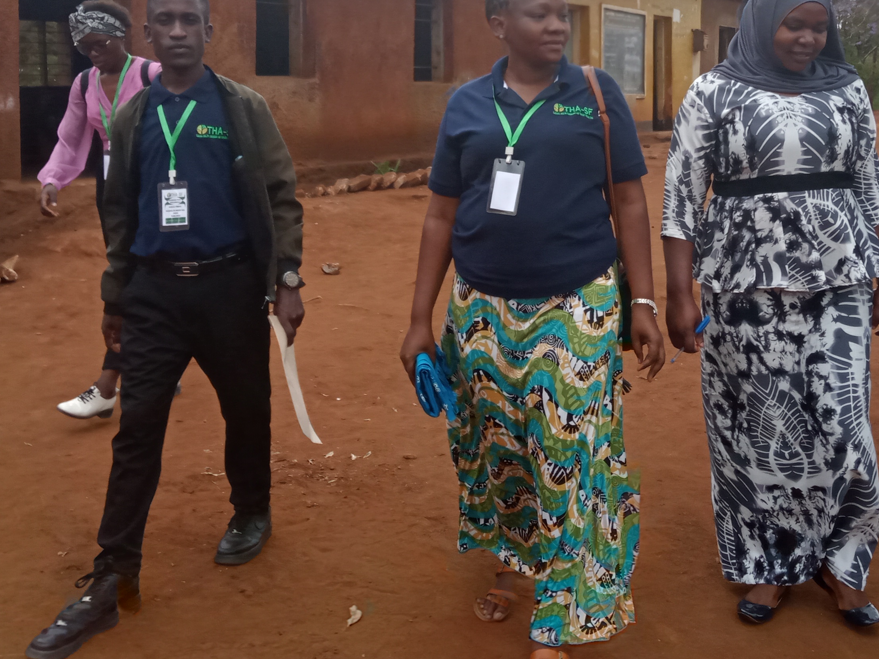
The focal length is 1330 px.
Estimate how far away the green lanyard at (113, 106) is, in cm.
510.0
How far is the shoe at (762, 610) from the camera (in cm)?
343.0
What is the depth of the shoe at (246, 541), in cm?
381.0
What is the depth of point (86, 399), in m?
5.04
